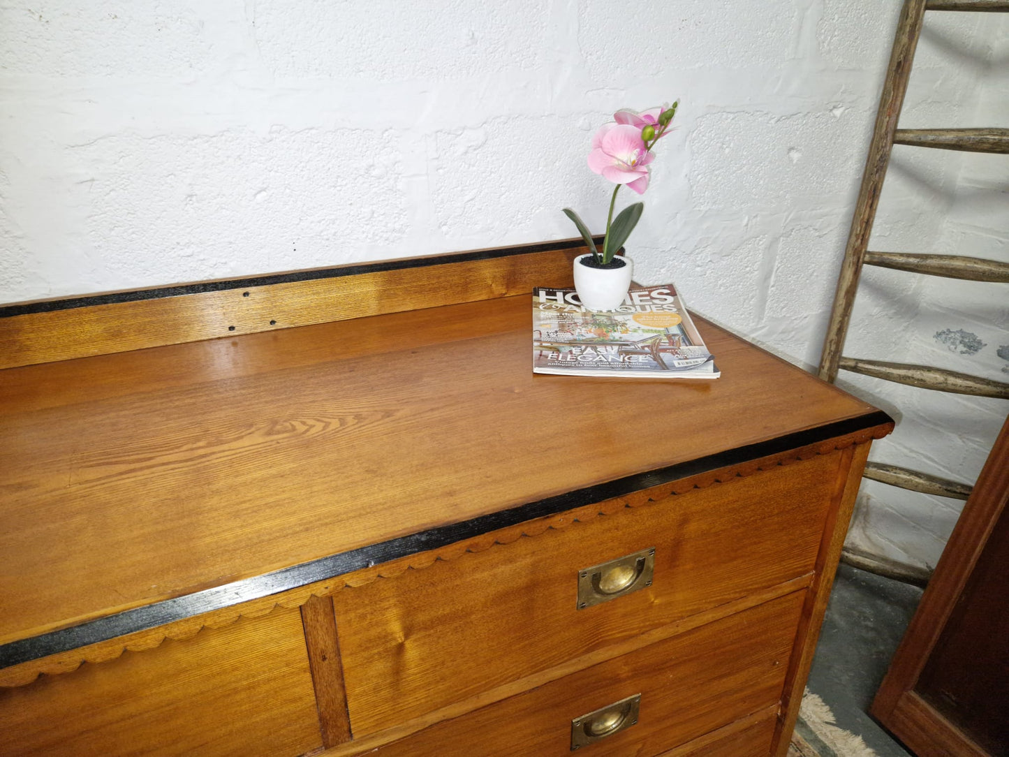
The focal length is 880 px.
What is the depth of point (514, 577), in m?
0.825
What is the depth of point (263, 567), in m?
0.707
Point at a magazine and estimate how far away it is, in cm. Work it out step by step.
Location: (618, 336)
Edges: (533, 330), (706, 348)
Span in the image = sqrt((706 - 533)^2 + (348 - 330)^2) = 174 px
True span ≈ 20.7 cm
Distance = focal length * true span / span in the image = 880 * 20.7 / 174 = 104.7 cm
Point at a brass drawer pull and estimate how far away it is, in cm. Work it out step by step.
Location: (616, 577)
Edges: (578, 595), (654, 560)
Span in the image = sqrt((654 - 578)^2 + (595 - 560)^2) = 84 px
True span ≈ 8.3 cm
Distance = focal length * true span / span in the image = 880 * 8.3 / 84 = 87.0 cm
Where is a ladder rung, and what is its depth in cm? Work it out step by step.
Location: (916, 480)
Edges: (865, 469), (970, 494)
Span in the image = sqrt((970 - 865)^2 + (494 - 469)^2) = 108 px
True span ≈ 18.3 cm
Distance = focal length * true span / span in the image = 880 * 18.3 / 108 = 149.1 cm
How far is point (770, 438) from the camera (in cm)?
86.3
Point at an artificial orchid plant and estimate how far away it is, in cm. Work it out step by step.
Location: (621, 170)
Edges: (594, 265), (643, 111)
Span in the image = sqrt((643 - 594)^2 + (265 - 111)^2) = 162 px
True span ≈ 19.6 cm
Distance = focal length * true span / span in the image = 880 * 19.6 / 162 = 106.5 cm
